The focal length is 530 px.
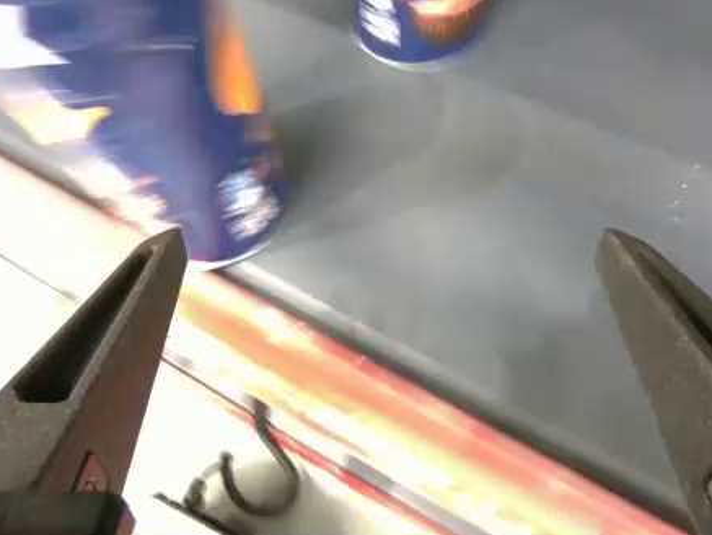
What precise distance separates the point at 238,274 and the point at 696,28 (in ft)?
0.822

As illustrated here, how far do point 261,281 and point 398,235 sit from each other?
59mm

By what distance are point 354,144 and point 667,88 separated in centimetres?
14.7

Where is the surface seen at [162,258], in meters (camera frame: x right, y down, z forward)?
(-0.039, -0.002, 0.109)

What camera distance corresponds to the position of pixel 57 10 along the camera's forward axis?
0.107 meters

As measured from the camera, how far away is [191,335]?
222 mm

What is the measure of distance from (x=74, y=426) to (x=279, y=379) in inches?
5.50

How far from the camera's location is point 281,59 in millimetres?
283

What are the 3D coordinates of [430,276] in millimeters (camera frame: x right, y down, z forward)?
(30, 4, 215)

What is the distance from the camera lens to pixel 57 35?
0.112 metres

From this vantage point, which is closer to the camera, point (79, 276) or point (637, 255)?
point (637, 255)

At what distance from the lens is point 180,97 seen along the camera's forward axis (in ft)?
0.461

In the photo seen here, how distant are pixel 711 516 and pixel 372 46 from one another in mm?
242

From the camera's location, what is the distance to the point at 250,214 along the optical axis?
0.202 m

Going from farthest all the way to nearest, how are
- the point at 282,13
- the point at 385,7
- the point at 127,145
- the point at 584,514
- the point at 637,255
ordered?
the point at 282,13 > the point at 385,7 > the point at 584,514 > the point at 127,145 > the point at 637,255

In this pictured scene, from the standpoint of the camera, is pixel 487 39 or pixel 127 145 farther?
pixel 487 39

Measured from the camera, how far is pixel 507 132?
0.245 m

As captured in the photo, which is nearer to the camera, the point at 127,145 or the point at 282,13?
the point at 127,145

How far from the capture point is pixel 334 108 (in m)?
0.257

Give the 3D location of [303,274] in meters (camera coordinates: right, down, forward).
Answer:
(-0.021, 0.003, 0.218)

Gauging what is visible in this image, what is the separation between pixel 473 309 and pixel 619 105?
0.407ft

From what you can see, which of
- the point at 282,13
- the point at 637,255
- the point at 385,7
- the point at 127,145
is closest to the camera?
the point at 637,255

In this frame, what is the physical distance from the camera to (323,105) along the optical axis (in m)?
0.260
